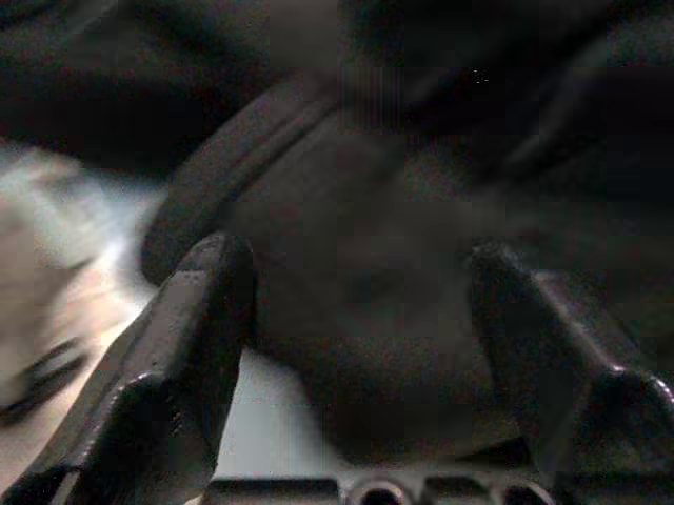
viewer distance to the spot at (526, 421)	76 mm.
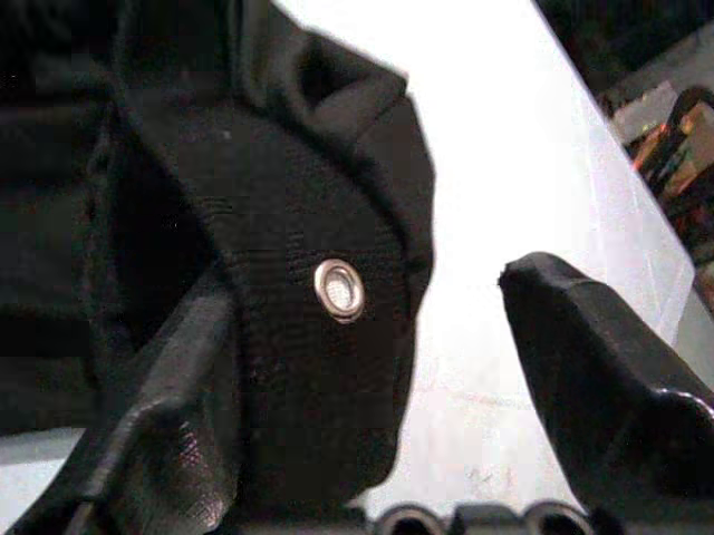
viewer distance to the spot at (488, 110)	411 mm.
